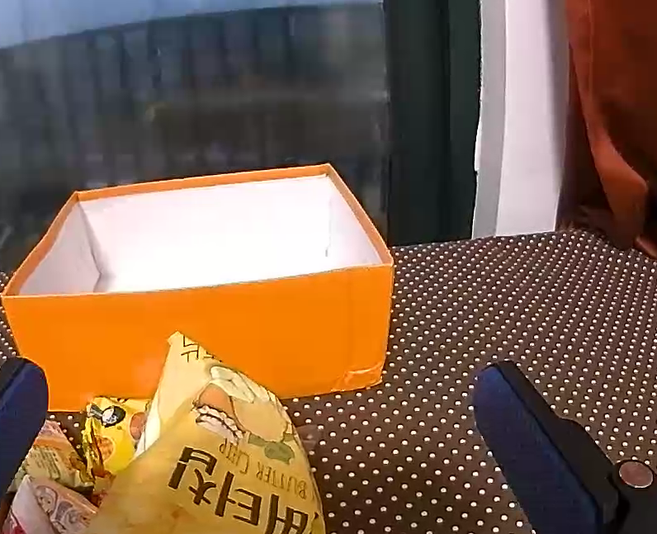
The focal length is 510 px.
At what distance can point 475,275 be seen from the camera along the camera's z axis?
559 millimetres

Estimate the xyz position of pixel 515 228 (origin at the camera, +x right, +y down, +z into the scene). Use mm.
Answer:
(266, -50, 685)

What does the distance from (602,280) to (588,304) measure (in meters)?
0.06

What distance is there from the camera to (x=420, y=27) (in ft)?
2.16

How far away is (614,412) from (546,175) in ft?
1.26

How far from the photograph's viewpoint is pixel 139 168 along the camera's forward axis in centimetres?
74.1

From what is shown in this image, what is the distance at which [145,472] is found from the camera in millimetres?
185

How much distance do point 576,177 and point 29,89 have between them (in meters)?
0.82

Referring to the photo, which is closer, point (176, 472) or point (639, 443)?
point (176, 472)

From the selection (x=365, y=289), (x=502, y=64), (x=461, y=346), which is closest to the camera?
(x=365, y=289)

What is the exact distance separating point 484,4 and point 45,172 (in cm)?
71.1

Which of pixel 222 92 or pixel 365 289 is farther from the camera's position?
pixel 222 92

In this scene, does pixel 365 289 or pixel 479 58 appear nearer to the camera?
pixel 365 289

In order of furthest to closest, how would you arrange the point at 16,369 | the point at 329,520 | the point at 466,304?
the point at 466,304
the point at 329,520
the point at 16,369

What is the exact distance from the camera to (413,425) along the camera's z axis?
0.37 meters

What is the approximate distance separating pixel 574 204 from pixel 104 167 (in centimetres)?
71.1

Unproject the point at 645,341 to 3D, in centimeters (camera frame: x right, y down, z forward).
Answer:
(31.7, 8.0, 43.1)

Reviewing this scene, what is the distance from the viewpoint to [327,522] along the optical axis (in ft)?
0.98

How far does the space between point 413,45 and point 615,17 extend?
0.30 meters

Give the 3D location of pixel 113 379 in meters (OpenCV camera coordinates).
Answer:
(-0.167, 0.092, 0.371)

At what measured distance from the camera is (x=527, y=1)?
53.3 centimetres

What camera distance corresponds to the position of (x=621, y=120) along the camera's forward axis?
1.656 ft

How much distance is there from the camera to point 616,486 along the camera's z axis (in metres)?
0.07
